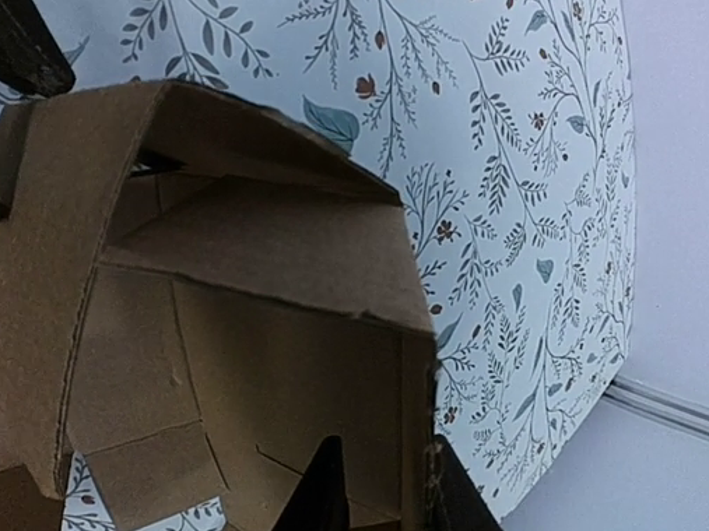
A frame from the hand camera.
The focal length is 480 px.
side offset from the fingertips to the paper box @ <203, 317> (cm) = 6.0 to the left
forward distance from the fingertips along the approach axis to the paper box @ <203, 317> (cm) = 6.0
